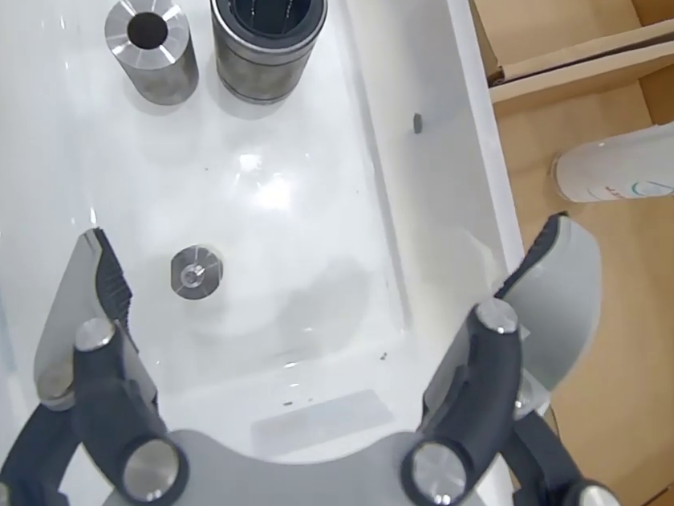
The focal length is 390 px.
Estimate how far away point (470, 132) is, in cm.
15.7
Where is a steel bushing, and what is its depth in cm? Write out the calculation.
Location: (149, 47)
Edge pixels: (123, 68), (189, 27)
Apparent span = sqrt((189 - 123)**2 + (68 - 27)**2) = 78 px
Real span ~ 3.6 cm
Depth = focal length * real span / apparent span = 390 * 3.6 / 78 = 18.0 cm
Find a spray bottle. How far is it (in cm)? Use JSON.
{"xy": [664, 169], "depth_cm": 18.8}
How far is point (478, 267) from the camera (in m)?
0.169
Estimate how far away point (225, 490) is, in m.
0.055
